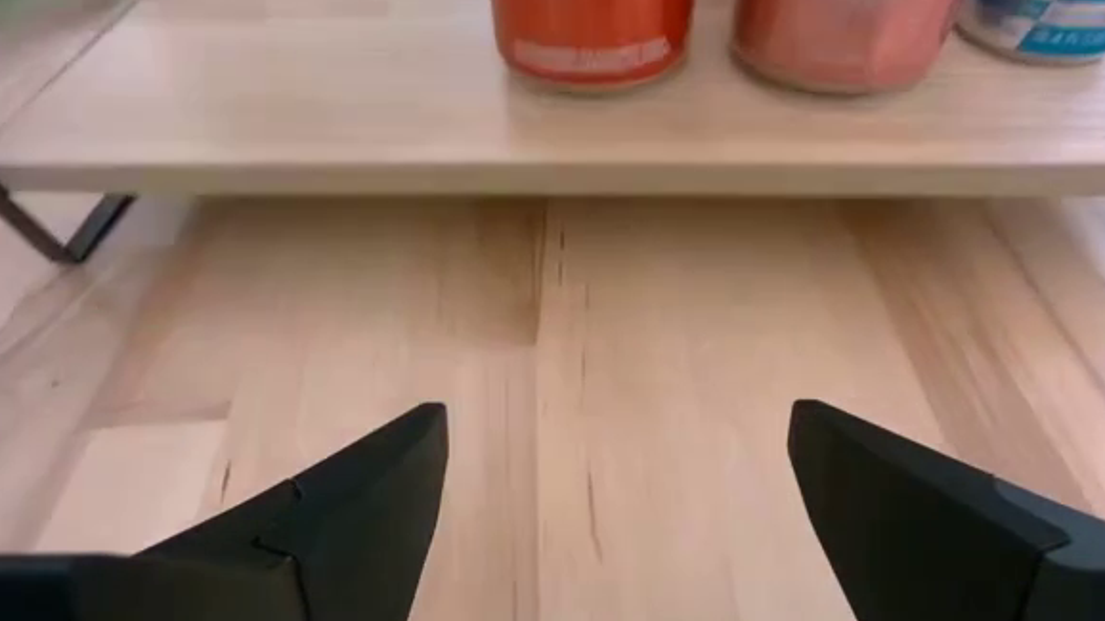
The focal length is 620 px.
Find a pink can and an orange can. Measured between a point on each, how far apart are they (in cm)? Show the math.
Pink can: pixel (842, 29), depth: about 17.0 cm
Orange can: pixel (591, 23), depth: about 17.1 cm
Difference in the image plane: about 6.9 cm
Depth difference = 17.1 - 17.0 = 0.1 cm
Total distance = sqrt(difference in the image plane^2 + depth difference^2) = sqrt(6.9^2 + 0.1^2) = 6.9 cm
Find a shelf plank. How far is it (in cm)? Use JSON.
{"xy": [280, 81], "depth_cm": 21.8}
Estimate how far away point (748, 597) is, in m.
0.14
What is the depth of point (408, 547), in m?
0.09
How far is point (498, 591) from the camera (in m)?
0.14
